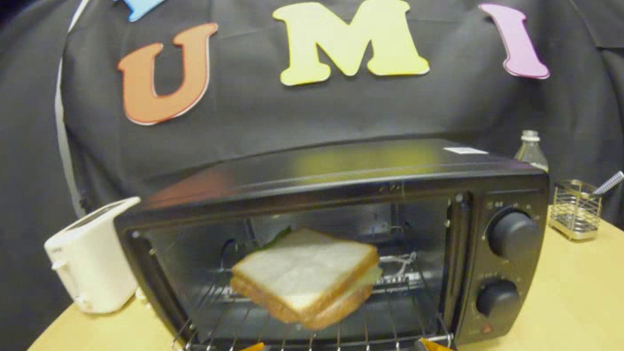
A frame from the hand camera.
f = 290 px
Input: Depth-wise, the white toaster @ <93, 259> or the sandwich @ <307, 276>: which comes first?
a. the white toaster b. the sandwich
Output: b.
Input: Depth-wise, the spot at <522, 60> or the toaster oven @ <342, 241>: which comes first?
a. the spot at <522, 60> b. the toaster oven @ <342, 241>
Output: b.
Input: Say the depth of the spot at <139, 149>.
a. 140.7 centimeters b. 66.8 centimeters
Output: b.
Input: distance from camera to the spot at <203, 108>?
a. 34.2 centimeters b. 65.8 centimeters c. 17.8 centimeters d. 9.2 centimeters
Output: b.
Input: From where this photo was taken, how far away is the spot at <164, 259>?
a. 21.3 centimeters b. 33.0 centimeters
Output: a.
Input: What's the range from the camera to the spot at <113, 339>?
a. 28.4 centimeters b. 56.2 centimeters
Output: a.
